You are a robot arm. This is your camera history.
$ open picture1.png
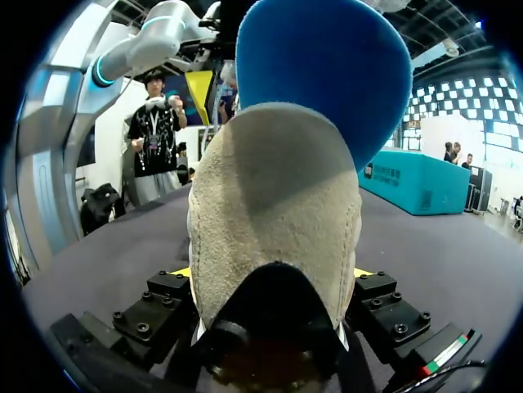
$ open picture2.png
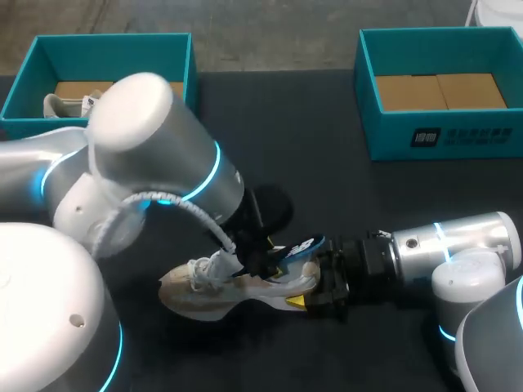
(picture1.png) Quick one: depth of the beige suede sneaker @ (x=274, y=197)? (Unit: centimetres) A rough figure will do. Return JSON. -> {"answer_cm": 6}
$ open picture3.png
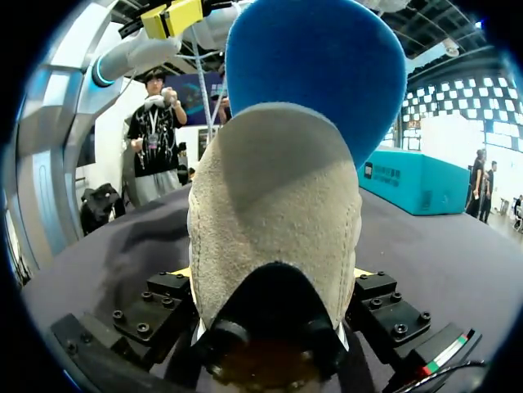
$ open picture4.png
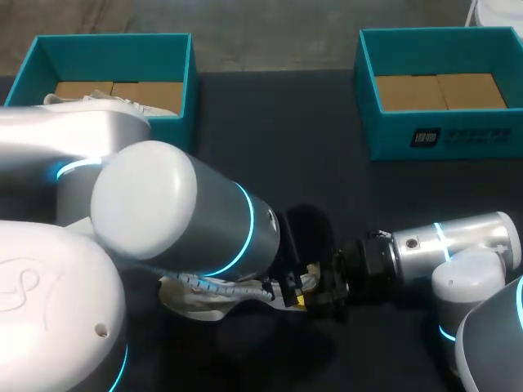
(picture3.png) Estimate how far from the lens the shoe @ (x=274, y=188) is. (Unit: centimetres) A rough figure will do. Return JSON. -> {"answer_cm": 6}
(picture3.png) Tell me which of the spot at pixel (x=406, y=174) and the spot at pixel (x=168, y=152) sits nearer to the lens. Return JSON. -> {"answer": "spot at pixel (x=406, y=174)"}
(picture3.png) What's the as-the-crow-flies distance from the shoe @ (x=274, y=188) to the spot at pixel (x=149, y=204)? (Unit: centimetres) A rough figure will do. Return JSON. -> {"answer_cm": 41}
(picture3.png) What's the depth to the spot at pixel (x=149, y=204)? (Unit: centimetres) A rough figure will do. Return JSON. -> {"answer_cm": 34}
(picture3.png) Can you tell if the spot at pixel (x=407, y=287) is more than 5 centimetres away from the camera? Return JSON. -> {"answer": true}
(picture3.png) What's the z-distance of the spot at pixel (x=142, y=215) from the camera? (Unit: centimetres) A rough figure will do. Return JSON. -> {"answer_cm": 28}
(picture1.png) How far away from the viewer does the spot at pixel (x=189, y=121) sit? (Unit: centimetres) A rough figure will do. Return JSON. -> {"answer_cm": 157}
